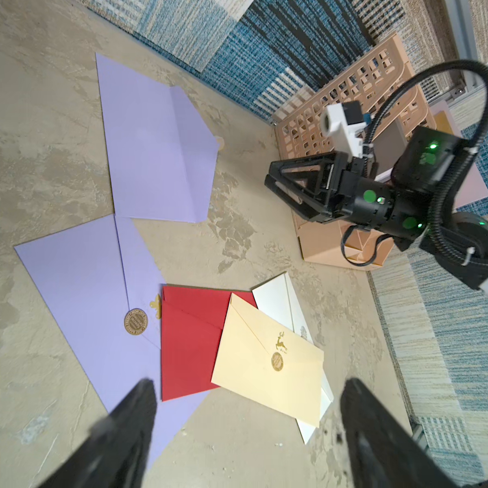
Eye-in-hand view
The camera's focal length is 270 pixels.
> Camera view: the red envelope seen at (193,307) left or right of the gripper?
Left
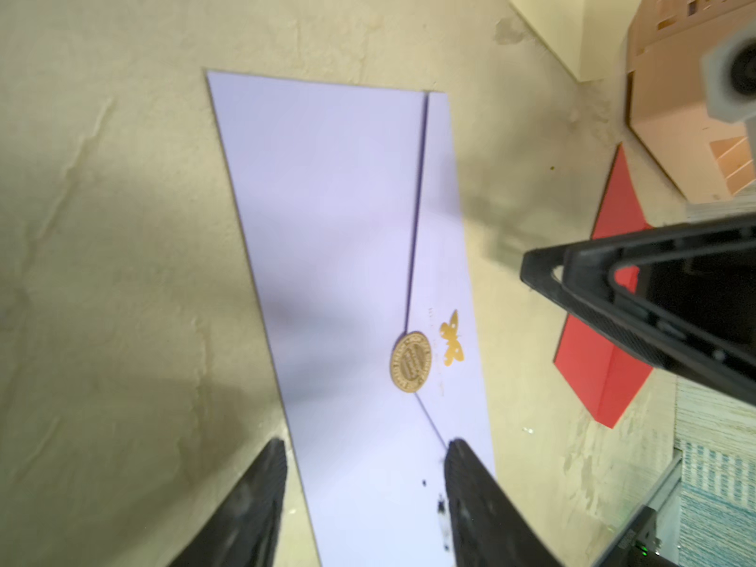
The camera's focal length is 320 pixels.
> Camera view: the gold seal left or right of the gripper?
Right
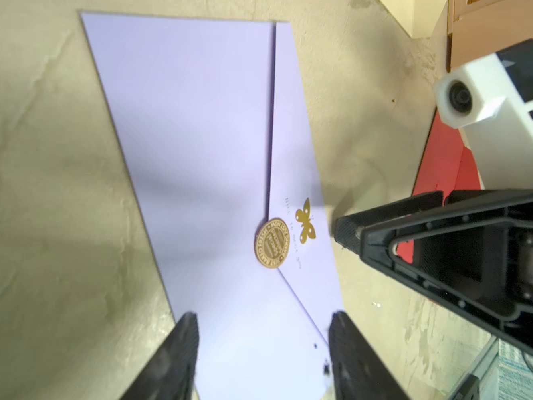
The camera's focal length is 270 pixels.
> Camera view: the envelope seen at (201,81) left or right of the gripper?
Left
